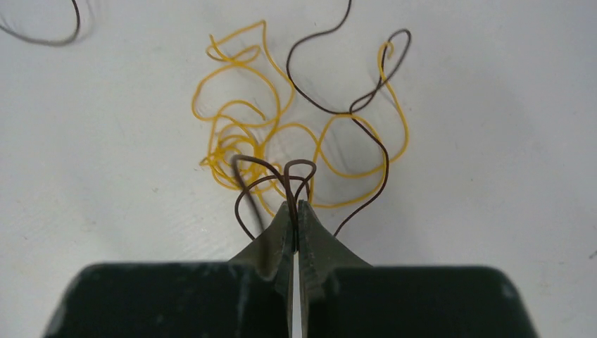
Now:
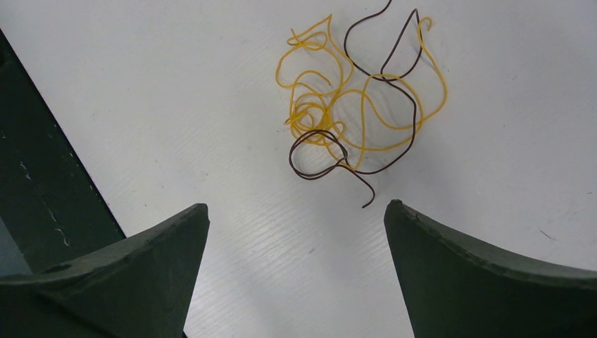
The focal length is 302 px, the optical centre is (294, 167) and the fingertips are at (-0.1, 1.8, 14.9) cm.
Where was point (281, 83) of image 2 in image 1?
[199, 112]
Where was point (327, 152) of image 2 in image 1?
[258, 201]
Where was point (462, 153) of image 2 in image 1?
[426, 209]
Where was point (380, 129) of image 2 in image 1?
[329, 179]
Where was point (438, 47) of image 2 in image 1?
[400, 81]
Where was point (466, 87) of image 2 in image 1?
[432, 130]
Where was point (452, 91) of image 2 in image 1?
[414, 134]
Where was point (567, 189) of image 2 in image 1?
[538, 258]
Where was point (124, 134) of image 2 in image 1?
out of view
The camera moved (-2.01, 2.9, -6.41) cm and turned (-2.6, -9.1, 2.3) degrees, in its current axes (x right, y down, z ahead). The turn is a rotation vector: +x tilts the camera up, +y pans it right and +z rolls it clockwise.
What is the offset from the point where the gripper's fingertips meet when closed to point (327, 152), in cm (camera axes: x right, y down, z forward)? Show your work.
Same point in image 1: (258, 201)
Lens distortion: small
With the camera's turn undone = (258, 201) rotated by (2.6, 9.1, -2.3) degrees = (307, 187)
Shift in y = 187 - 152 = 35 px
Pixels from centre = 187 - 167 = 20 px
Depth = (focal length * move down - pixels from centre * move ahead) / shift = (302 * 2.9 - 20 * (-6.41)) / 35 = (875.8 - (-128.2)) / 35 = 1004 / 35 = 28.7 cm
Right of the camera = (x - centre x) * depth / focal length = (327 - 294) * 28.7 / 302 = 3.1 cm
Down from the camera = (y - centre y) * depth / focal length = (152 - 167) * 28.7 / 302 = -1.4 cm
Offset = (right, down, depth) - fingertips = (3.1, -1.4, 28.7) - (-0.1, 1.8, 14.9) = (3.2, -3.2, 13.8) cm
Between the fingers? no
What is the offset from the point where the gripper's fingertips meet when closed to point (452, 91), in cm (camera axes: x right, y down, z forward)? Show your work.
Same point in image 1: (414, 134)
Lens distortion: small
With the camera's turn undone = (414, 134) rotated by (2.6, 9.1, -2.3) degrees = (473, 111)
Shift in x = 473 - 452 = 21 px
Pixels from centre = 473 - 294 = 179 px
Depth = (focal length * move right - pixels from centre * move ahead) / shift = (302 * (-2.01) - 179 * (-6.41)) / 21 = (-607.02 - (-1147.39)) / 21 = 540.37 / 21 = 25.7 cm
Right of the camera: about 13.6 cm
Down from the camera: about -6.5 cm
Offset = (right, down, depth) - fingertips = (13.6, -6.5, 25.7) - (-0.1, 1.8, 14.9) = (13.7, -8.3, 10.8) cm
Between the fingers? no
